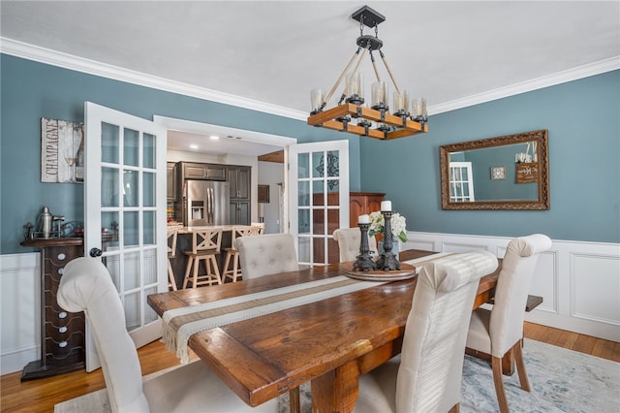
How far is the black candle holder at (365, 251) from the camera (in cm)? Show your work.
Opposite edges: (368, 223), (362, 272)
Physical span ≈ 31.9 cm
Apparent span = sqrt((368 - 362)^2 + (272 - 223)^2) = 49 px
Focal length ≈ 310 px
Depth = focal length * physical span / apparent span = 310 * 31.9 / 49 = 201.8 cm
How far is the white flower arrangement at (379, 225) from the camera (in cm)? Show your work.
Opposite edges: (369, 230), (407, 230)
Physical span ≈ 25.8 cm
Apparent span = 407 - 369 = 38 px
Depth = focal length * physical span / apparent span = 310 * 25.8 / 38 = 210.5 cm
